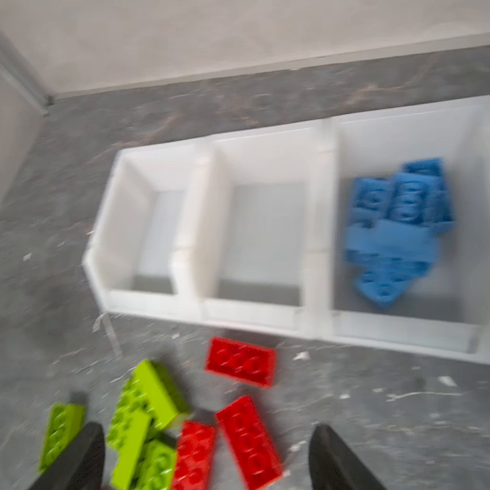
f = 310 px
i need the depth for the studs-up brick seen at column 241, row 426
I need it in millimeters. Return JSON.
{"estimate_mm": 276}
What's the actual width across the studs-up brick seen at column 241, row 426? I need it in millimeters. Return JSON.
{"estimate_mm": 36}
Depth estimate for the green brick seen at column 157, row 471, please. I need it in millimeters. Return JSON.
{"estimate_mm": 301}
